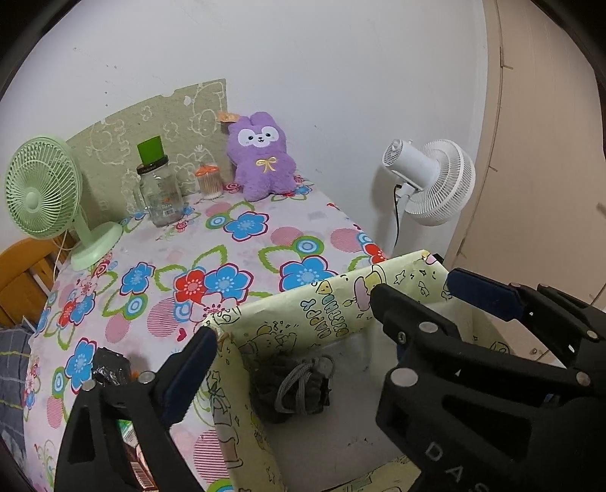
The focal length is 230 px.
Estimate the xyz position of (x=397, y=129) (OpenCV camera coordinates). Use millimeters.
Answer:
(308, -452, 640)

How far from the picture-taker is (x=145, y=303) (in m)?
0.278

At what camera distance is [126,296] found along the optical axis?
28.8 centimetres

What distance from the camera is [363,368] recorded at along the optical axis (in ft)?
0.661

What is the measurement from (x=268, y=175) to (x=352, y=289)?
0.363 metres

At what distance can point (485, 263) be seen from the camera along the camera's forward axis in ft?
2.992

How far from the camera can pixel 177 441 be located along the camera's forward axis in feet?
0.494

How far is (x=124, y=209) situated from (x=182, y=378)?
62.9 centimetres

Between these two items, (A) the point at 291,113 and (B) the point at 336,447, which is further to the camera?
(A) the point at 291,113

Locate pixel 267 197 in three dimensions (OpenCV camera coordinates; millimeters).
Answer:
(-82, -146, 488)

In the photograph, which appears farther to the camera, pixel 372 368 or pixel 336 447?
pixel 372 368

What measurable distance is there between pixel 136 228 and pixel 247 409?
506 mm

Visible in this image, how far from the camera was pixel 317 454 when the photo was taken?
146mm

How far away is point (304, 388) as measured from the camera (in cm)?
15.7

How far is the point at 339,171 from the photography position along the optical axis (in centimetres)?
67.6

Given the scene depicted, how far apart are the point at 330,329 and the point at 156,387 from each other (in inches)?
6.02

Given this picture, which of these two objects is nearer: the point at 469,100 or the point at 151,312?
the point at 151,312

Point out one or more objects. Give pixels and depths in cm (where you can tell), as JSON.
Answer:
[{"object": "table", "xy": [171, 250], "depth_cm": 36.5}, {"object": "glass jar", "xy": [157, 193]}, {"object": "white fan", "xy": [431, 178], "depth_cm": 56.3}, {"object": "box", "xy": [303, 302], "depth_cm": 16.5}, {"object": "green fan", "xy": [41, 190]}, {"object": "purple plush", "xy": [261, 154], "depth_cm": 44.3}]
